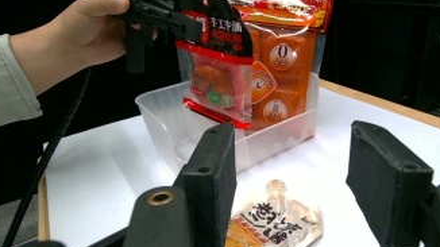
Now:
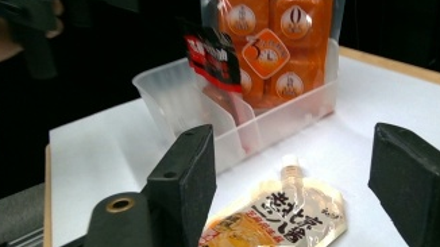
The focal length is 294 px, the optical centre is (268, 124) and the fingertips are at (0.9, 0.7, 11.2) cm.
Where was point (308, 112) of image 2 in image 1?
[291, 135]
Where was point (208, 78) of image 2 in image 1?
[205, 101]
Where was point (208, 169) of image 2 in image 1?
[231, 166]
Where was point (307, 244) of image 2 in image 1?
[288, 246]
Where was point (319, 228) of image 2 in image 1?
[299, 232]
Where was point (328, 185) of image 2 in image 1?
[306, 198]
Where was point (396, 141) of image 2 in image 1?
[368, 138]
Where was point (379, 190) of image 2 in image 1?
[355, 187]
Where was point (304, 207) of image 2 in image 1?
[286, 216]
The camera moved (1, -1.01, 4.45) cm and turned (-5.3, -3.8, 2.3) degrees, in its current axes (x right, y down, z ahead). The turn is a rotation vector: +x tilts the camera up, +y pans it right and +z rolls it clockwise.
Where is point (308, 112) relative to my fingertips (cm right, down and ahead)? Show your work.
In image 1: (291, 135)
Lens distortion: small
Without the rotation = (291, 135) rotated by (5.3, 3.8, -2.3) degrees = (311, 106)
Disparity in y = 106 - 112 = -6 px, too small to triangulate
Depth ≈ 36.5 cm
Right of the camera = (x - centre x) · depth / focal length = (308 - 268) · 36.5 / 294 = 5.0 cm
Down from the camera = (y - centre y) · depth / focal length = (112 - 124) · 36.5 / 294 = -1.5 cm
Offset = (right, down, depth) - fingertips = (5.0, -1.5, 36.5) - (0.9, 0.7, 11.2) = (4.1, -2.2, 25.3) cm
Between the fingers? no
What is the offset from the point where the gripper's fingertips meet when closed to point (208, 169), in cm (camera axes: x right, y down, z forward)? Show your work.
In image 1: (231, 166)
Lens distortion: small
Without the rotation = (231, 166) rotated by (5.3, 3.8, -2.3) degrees = (252, 139)
Disparity in x = 252 - 208 = 44 px
Pixels from centre = 252 - 268 = -16 px
Depth = (focal length · move right - pixels from centre · move ahead) / disparity = (294 · 1 - (-16) · 4.45) / 44 = (294 - (-71.2)) / 44 = 365.2 / 44 = 8.3 cm
Right of the camera = (x - centre x) · depth / focal length = (208 - 268) · 8.3 / 294 = -1.7 cm
Down from the camera = (y - centre y) · depth / focal length = (169 - 124) · 8.3 / 294 = 1.3 cm
Offset = (right, down, depth) - fingertips = (-1.7, 1.3, 8.3) - (0.9, 0.7, 11.2) = (-2.6, 0.6, -2.9) cm
Between the fingers? maybe
